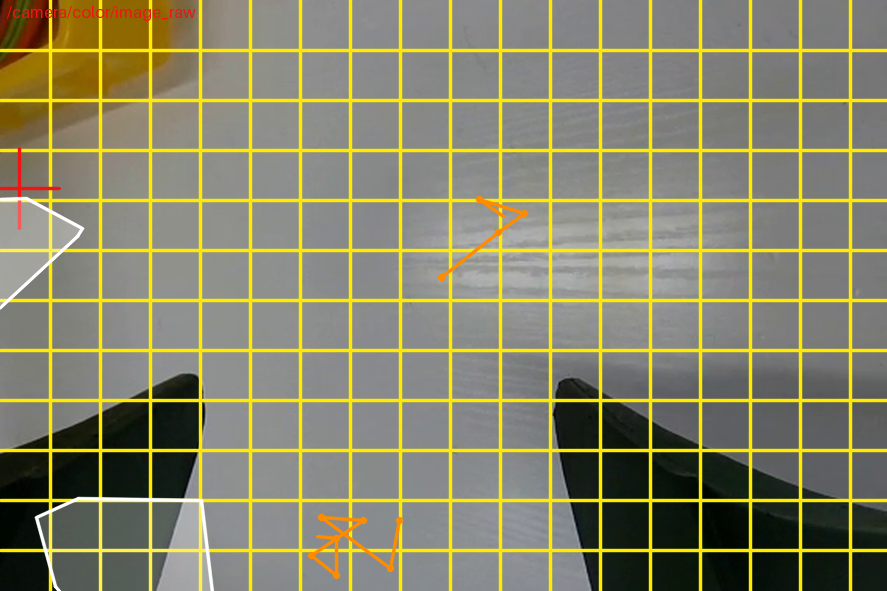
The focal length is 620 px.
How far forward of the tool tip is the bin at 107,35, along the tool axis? 22 cm
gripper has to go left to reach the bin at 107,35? Yes
